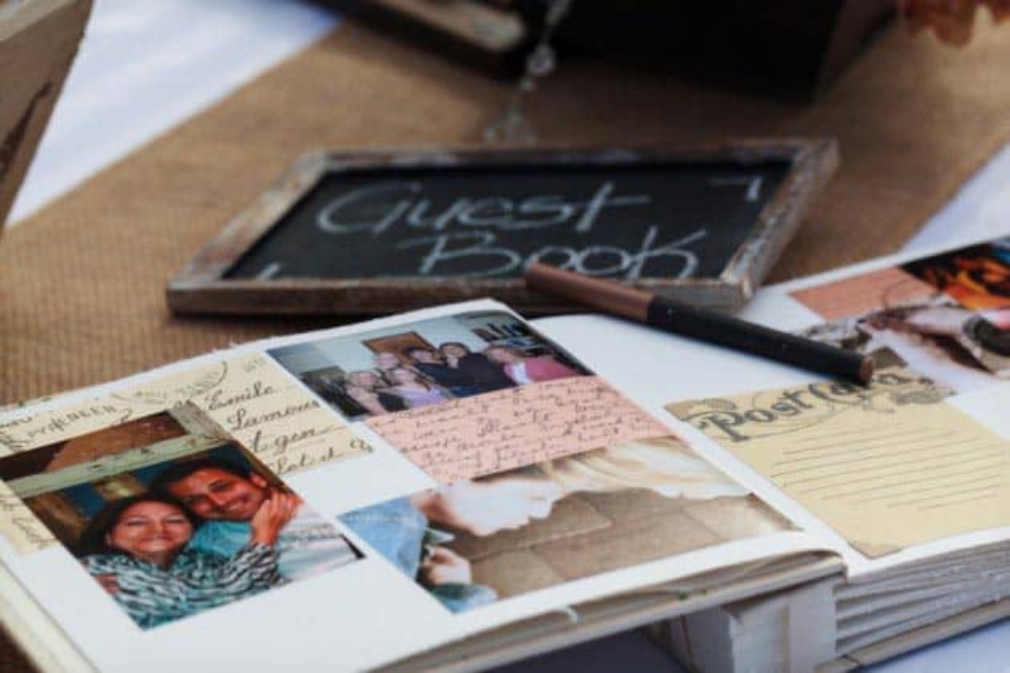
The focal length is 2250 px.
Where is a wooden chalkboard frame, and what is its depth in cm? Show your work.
Position in the image: (428, 292)
Edge pixels: (169, 287), (823, 186)
Span in pixels = √((823 - 169)² + (287 - 186)²) = 662 px
True span ≈ 25.8 cm
Distance = focal length · true span / span in pixels = 2250 · 25.8 / 662 = 87.7 cm
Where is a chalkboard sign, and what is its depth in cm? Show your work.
Position in the image: (505, 228)
Edge pixels: (173, 281), (818, 189)
Span in pixels = √((818 - 173)² + (281 - 189)²) = 652 px
True span ≈ 26.2 cm
Distance = focal length · true span / span in pixels = 2250 · 26.2 / 652 = 90.4 cm
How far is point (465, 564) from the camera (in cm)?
62.2
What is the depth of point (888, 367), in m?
0.762
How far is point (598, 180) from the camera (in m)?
0.947
